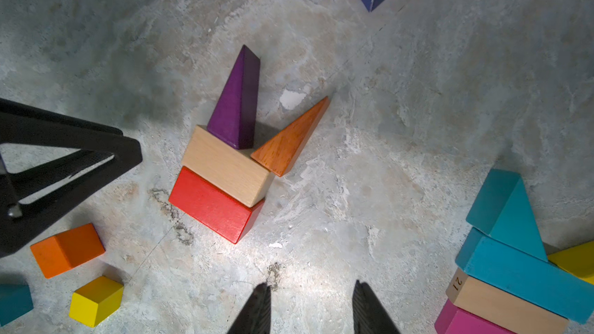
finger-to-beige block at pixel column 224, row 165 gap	10.8 cm.
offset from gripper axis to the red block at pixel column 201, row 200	7.7 cm left and 0.0 cm up.
